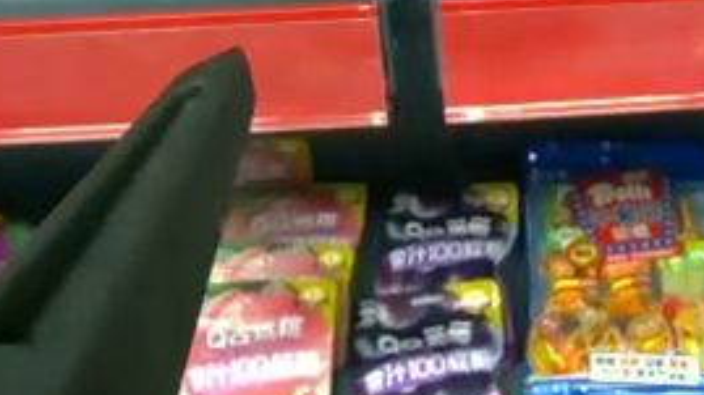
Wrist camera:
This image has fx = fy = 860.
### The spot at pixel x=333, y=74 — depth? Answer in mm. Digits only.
279

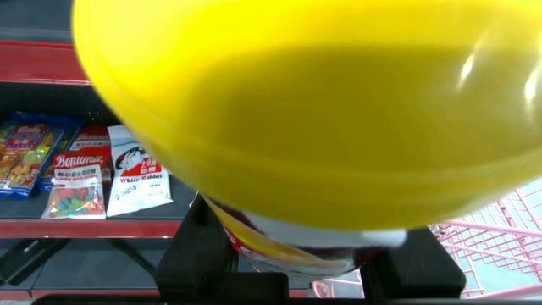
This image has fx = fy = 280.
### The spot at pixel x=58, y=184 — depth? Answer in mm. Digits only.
609

